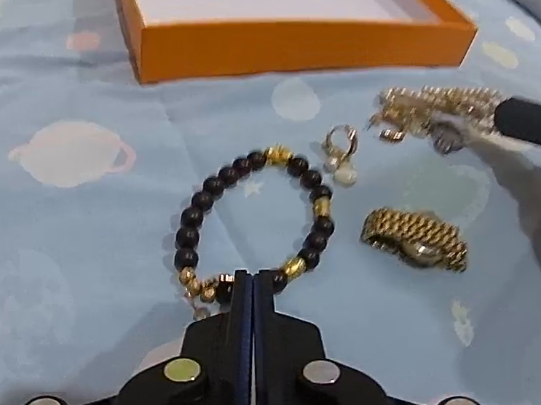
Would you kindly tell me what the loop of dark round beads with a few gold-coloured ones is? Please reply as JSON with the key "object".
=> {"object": "beaded bracelet"}
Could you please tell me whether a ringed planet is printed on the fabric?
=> Yes, a pale ringed planet is printed on the fabric.
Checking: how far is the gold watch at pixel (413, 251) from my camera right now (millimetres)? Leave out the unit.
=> 160
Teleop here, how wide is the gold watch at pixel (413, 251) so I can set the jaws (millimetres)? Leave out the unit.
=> 21
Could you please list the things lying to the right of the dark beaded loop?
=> To its right are a hoop earring with pearl-like drops, a gold watch and a small pile of gold-coloured jewellery.
